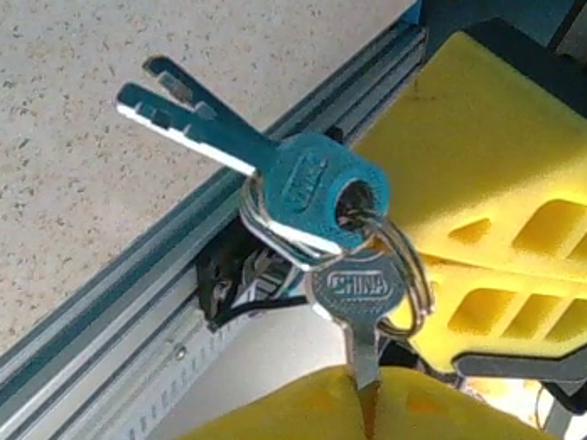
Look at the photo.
**Camera-to-point at x=70, y=69 range? A rough figure will do.**
approximately 11 inches

**What depth does the camera see the point at x=324, y=373 at? A rough figure will do.**
approximately 3 inches

**How far back from the lens is the point at x=447, y=287? A rough figure will do.**
approximately 4 inches

**Who's farther from the camera here, the point at x=312, y=430 or the point at x=321, y=17?**
the point at x=321, y=17

**Please determine whether the point at x=351, y=204 is closer to the camera than the point at x=64, y=134. Answer yes or no.**
yes

